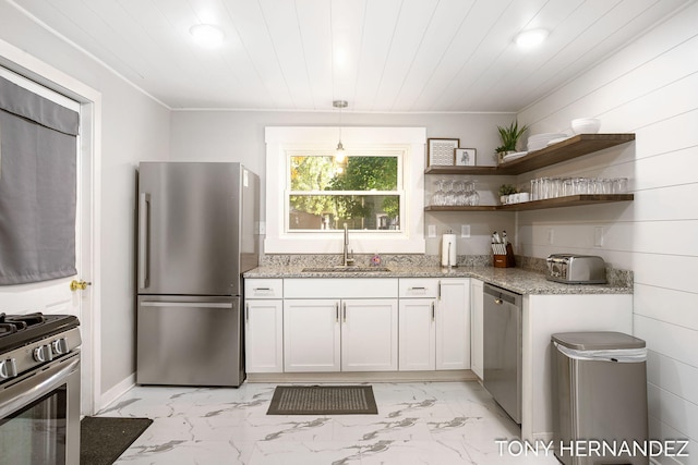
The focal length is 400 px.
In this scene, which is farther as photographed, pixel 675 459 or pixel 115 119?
pixel 115 119

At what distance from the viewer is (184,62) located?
2.65 meters

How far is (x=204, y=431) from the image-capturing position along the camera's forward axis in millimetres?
2420

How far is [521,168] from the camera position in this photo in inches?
135

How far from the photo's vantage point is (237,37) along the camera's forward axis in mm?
2297

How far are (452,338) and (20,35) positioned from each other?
3314mm

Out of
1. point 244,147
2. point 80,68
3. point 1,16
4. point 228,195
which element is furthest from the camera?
point 244,147

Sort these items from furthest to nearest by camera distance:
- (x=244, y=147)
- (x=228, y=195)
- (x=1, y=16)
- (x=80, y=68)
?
1. (x=244, y=147)
2. (x=228, y=195)
3. (x=80, y=68)
4. (x=1, y=16)

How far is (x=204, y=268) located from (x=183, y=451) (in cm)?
126

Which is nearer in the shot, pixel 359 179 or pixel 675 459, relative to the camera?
pixel 675 459

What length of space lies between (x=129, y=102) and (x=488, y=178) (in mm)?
3139

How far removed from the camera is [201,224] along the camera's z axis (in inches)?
118

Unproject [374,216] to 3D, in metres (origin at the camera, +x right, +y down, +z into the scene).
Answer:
(0.25, -0.16, 3.87)

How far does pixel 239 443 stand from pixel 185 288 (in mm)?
1241

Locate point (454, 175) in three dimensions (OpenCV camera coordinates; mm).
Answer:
(1003, -541, 3773)

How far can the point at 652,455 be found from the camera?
2086 millimetres

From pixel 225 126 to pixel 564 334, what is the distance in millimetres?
3205

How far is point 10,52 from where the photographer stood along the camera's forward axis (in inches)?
75.1

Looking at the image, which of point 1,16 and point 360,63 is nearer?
point 1,16

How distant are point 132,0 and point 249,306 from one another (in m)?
2.10

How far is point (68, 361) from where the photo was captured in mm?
1542

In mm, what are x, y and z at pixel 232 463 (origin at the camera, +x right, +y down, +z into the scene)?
(-617, 1228, 2102)

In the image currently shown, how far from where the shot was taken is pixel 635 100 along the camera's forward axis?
7.49ft
